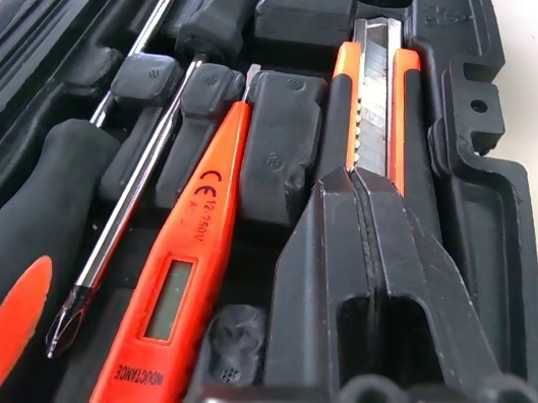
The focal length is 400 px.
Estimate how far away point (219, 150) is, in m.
0.109
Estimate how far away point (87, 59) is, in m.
0.127
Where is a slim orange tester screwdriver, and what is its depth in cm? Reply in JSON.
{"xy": [153, 352], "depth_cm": 8.0}
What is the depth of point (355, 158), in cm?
11.2
